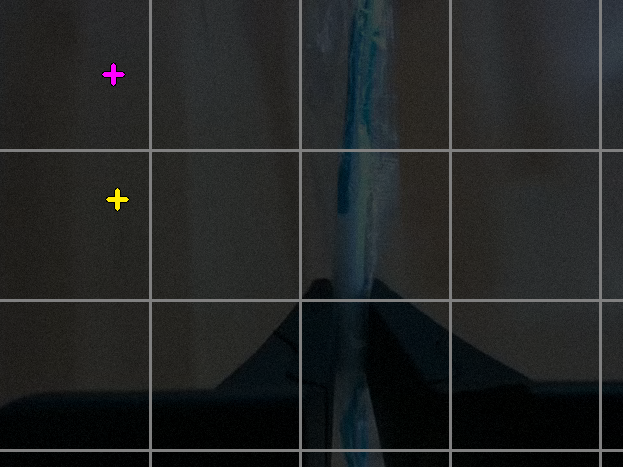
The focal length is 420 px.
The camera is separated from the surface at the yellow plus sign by 6.3 inches.
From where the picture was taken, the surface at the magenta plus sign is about 6.7 inches away.
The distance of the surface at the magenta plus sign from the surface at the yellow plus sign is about 2.0 inches.
